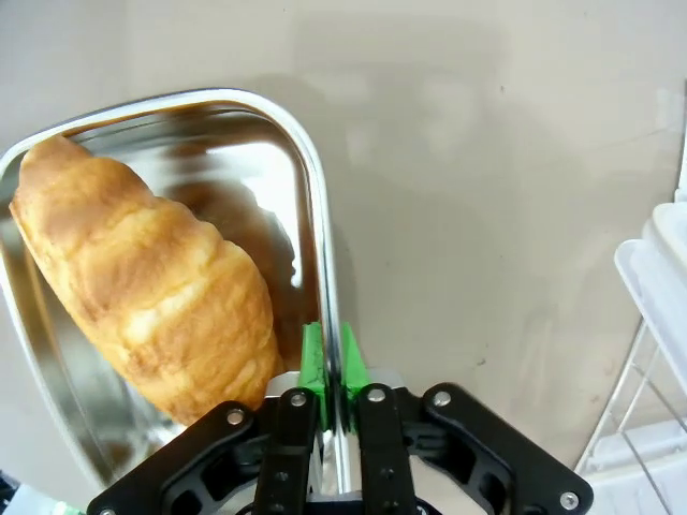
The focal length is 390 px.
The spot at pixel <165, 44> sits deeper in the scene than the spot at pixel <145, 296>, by 23 mm.
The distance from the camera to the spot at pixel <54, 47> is 139 mm.
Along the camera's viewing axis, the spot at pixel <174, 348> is 116 mm out.
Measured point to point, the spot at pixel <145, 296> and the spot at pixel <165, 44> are 108 mm apart.
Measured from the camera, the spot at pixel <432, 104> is 136 mm away.
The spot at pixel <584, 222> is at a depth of 143 mm.
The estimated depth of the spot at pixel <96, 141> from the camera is 144 mm.
